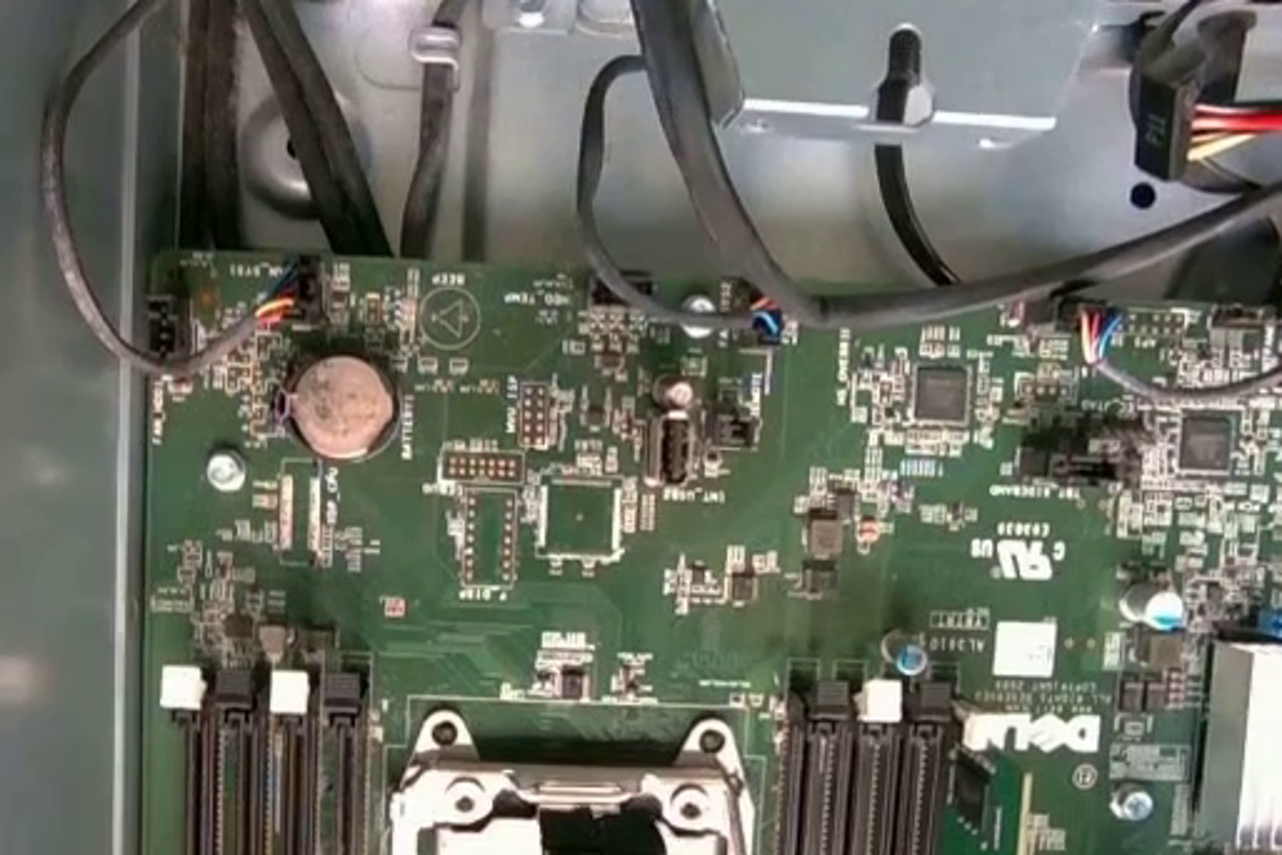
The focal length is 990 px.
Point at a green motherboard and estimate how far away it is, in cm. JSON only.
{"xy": [548, 518], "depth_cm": 20.4}
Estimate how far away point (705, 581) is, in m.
0.21
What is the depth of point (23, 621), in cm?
15.9
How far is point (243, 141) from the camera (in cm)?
21.1
